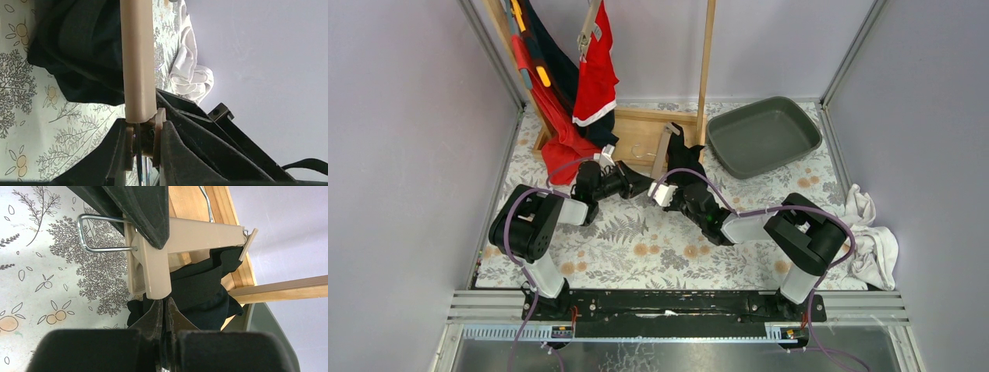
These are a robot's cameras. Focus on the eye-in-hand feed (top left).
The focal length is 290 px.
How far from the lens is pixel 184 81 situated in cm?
68.9

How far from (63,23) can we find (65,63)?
3.0 centimetres

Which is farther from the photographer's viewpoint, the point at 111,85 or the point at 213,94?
the point at 213,94

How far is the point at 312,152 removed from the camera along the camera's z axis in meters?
0.813

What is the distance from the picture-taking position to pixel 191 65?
725 millimetres

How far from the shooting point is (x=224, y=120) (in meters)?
0.247

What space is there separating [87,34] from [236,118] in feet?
2.305

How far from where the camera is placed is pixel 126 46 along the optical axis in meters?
0.127

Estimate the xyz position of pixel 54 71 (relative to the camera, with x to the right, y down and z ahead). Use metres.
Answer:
(-0.087, -0.017, 0.227)

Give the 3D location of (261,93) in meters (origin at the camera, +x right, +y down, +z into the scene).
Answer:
(0.261, 0.001, 0.801)

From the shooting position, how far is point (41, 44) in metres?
0.205

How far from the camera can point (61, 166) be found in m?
0.264

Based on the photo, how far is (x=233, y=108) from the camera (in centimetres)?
83.3

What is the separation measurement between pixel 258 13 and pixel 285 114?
27.8cm

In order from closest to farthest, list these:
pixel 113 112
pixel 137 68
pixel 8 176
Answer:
pixel 137 68 < pixel 8 176 < pixel 113 112

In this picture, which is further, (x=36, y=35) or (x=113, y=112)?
(x=113, y=112)

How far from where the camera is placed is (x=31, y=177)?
224mm

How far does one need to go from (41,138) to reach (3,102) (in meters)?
0.053

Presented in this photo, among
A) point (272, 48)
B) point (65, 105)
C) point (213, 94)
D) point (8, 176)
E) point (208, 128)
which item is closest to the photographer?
point (8, 176)

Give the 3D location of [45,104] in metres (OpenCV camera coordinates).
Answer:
(-0.097, 0.009, 0.236)

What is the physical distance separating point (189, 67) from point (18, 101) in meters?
0.539

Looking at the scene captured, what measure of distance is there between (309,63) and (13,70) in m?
0.724

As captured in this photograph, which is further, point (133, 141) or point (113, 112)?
point (113, 112)
